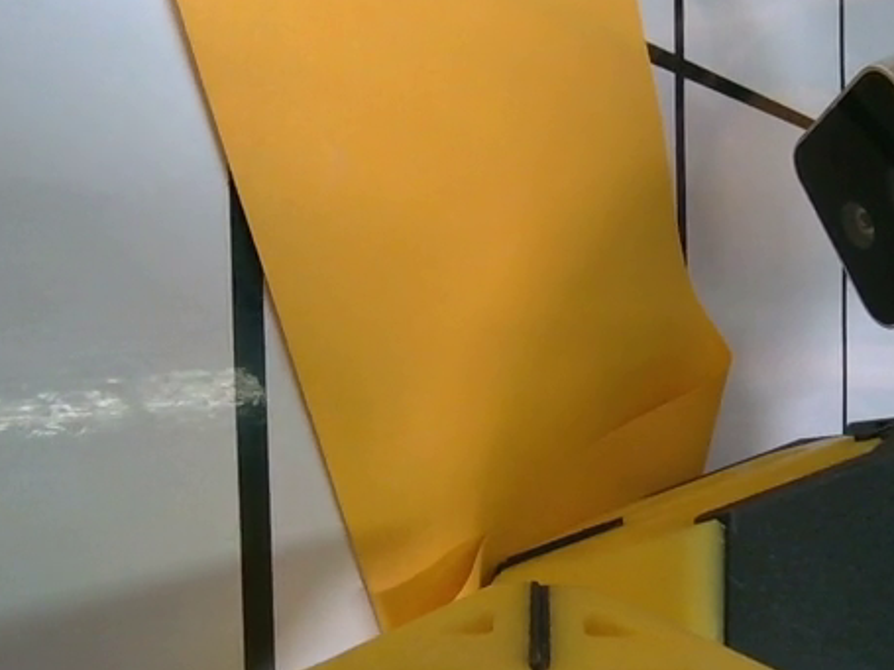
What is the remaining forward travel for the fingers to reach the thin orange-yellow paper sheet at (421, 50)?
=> 47 millimeters
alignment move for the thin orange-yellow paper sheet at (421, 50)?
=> left by 17 millimeters, up by 60 millimeters
